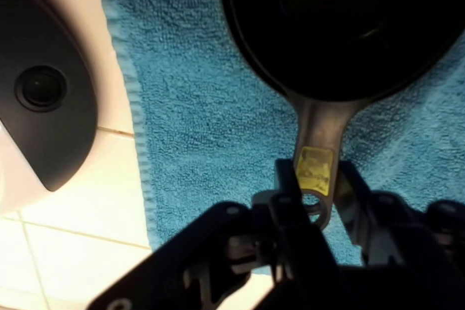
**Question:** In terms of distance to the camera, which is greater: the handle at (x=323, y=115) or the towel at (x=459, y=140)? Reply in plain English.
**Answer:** That's the towel.

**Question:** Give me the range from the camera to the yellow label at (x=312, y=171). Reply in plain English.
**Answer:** It's roughly 16.3 cm from the lens.

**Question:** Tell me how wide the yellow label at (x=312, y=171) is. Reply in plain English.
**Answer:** Probably around 1.5 cm.

